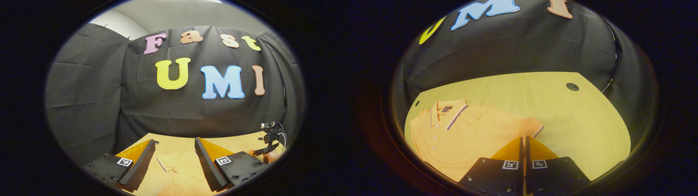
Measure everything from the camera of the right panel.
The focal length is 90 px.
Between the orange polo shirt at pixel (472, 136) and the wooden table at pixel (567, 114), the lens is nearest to the orange polo shirt.
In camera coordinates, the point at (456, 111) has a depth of 0.193 m.
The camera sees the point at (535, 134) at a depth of 0.146 m.
